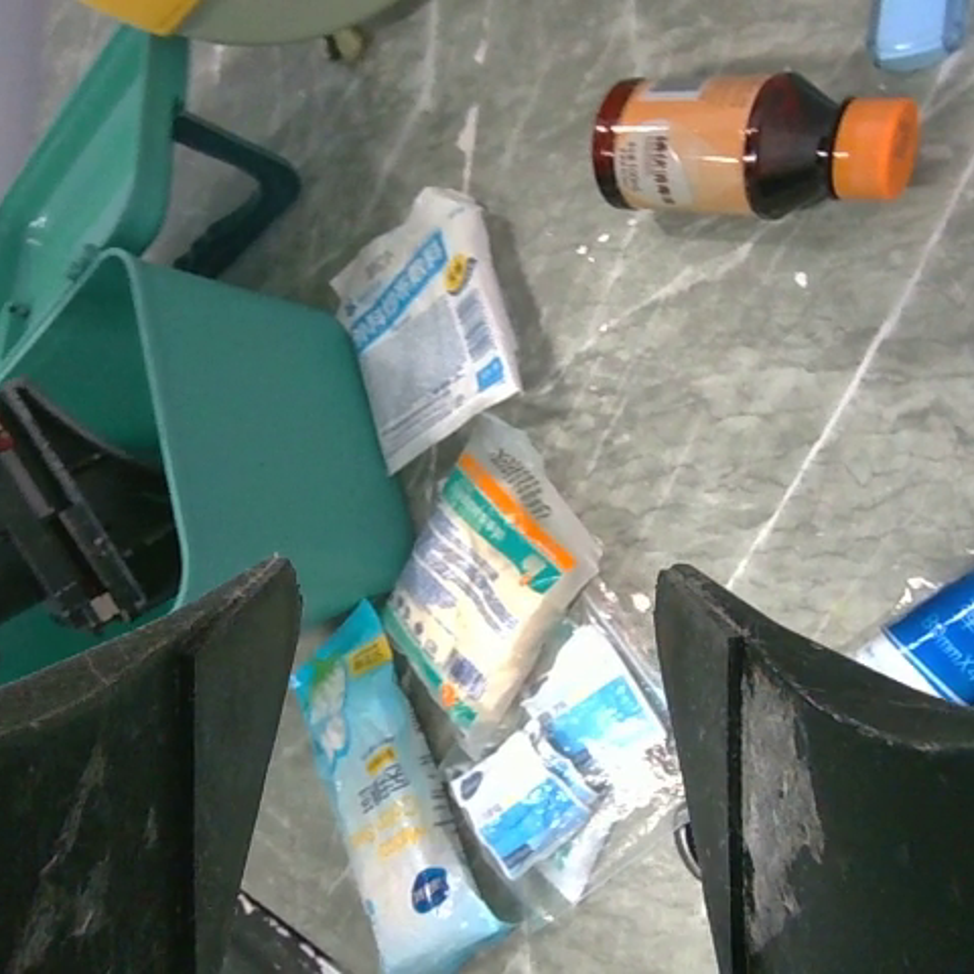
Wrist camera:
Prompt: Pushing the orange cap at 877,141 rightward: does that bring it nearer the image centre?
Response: no

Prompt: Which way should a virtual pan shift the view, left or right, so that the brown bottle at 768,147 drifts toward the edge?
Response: left

